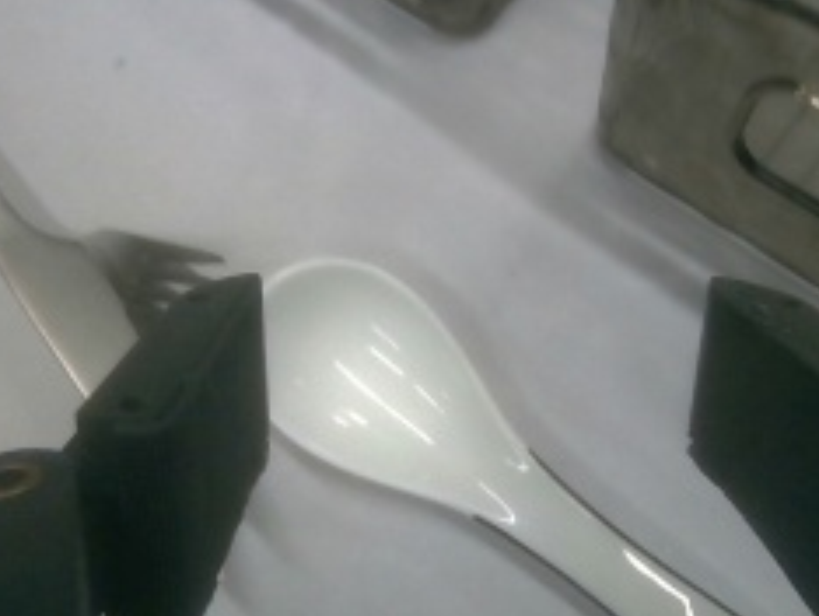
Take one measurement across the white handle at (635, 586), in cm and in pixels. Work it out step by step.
True size ~ 1.3 cm
Edges: (616, 613), (656, 560)
Apparent size = sqrt((656 - 616)**2 + (613 - 560)**2) = 66 px
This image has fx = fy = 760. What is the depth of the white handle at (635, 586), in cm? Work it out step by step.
Depth = focal length * true size / apparent size = 760 * 1.3 / 66 = 15.0 cm
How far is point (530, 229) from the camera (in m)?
0.19
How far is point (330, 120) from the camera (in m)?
0.21
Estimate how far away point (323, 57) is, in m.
0.22
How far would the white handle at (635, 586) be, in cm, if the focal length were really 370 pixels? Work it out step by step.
Depth = focal length * true size / apparent size = 370 * 1.3 / 66 = 7.3 cm
